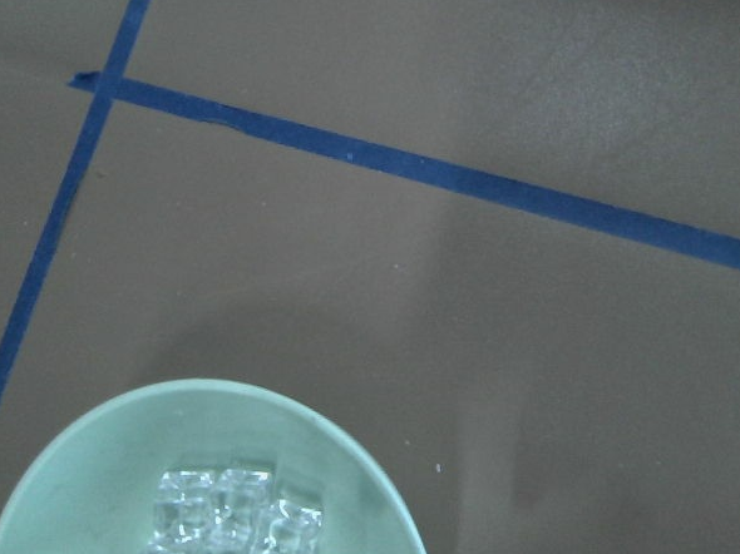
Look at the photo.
What's the depth to point <75, 272> in inches?
=> 9.4
Check: point <474, 440> nearer than 3.4 inches to camera? (Y/N)
=> N.
Please tell me the depth of point <205, 285> as seen from the camera. Report lengths in inches.
=> 8.9
Please verify whether the lens is less than 5 inches from point <537, 446>. (Y/N)
=> N.
From where this photo was taken, how far away is point <725, 419> in inches?
=> 7.3
